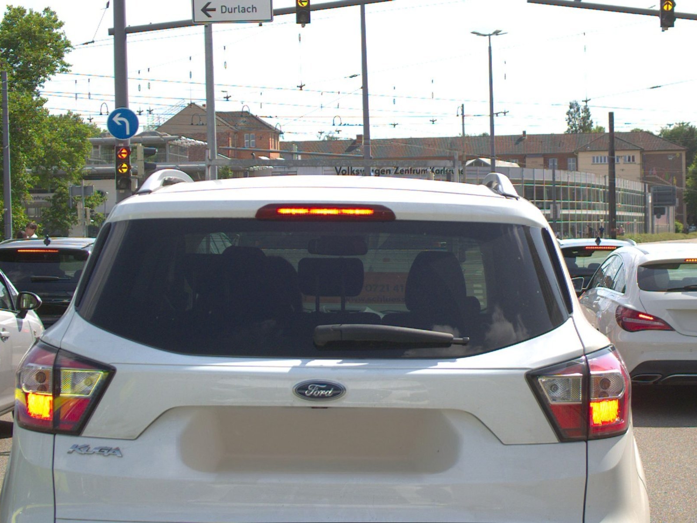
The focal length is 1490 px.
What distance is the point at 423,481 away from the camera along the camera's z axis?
3633mm

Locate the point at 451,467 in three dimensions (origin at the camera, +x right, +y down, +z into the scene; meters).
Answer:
(0.25, 0.50, 3.64)

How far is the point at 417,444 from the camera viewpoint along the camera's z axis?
11.8ft

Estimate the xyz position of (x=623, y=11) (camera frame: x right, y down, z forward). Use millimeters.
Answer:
(5204, -4698, 28204)

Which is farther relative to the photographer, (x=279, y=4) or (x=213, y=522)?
(x=279, y=4)

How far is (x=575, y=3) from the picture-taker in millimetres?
28135

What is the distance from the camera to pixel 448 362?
11.9 feet

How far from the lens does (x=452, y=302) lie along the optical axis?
3.62 meters

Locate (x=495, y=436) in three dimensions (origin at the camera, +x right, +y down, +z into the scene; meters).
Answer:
(0.35, 0.42, 3.59)

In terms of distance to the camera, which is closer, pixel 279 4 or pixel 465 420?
pixel 465 420

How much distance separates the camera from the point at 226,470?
3588 millimetres

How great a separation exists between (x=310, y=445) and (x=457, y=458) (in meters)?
0.36

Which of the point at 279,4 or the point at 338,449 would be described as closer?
the point at 338,449

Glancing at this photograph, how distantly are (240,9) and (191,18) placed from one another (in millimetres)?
920

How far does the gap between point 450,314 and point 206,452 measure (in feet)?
2.29

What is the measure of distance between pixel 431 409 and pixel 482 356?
0.58 feet

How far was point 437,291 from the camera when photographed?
3.66 metres

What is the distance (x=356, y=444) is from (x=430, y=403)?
254 millimetres

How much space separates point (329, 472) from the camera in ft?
12.2

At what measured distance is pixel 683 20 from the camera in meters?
27.9

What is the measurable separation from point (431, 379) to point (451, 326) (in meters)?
0.14
